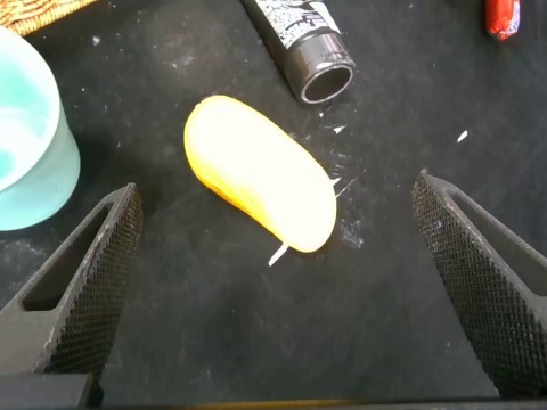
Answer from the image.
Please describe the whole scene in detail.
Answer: A yellow, mango-like object lies on a dark, scuffed surface between two textured gripper fingers. A pale blue-green cup stands at the left, and a black container with a printed label lies near the top. Part of a woven item is visible in the upper left corner, and a small red item appears in the upper right.
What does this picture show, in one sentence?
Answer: The picture shows a gripper's view of a dark surface holding a yellow, mango-like object, a pale blue-green cup, a black labelled container and a few partly visible items.
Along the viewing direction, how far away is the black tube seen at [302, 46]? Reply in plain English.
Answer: Somewhere near 26.4cm.
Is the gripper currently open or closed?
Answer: The gripper is open.
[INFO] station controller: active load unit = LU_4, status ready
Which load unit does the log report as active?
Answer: LU_4
